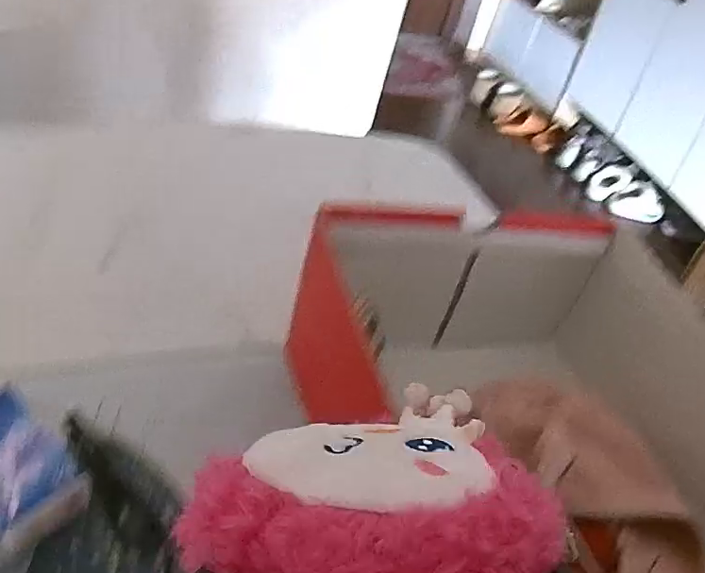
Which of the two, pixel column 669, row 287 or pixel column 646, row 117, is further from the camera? I'd go with pixel column 646, row 117.
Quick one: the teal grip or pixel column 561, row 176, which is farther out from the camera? No teal grip in view, so I can't say.
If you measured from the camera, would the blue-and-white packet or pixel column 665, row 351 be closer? The blue-and-white packet, by the look of it.
